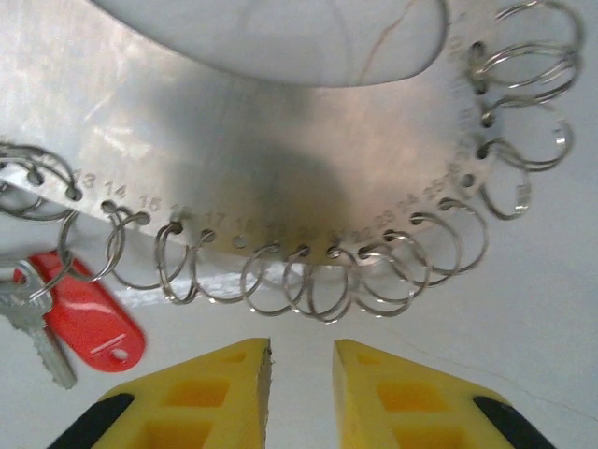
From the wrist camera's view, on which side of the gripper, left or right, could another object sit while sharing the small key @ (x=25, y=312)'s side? left
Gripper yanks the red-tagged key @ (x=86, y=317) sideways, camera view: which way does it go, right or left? right
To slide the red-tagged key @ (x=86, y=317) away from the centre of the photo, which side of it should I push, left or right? right
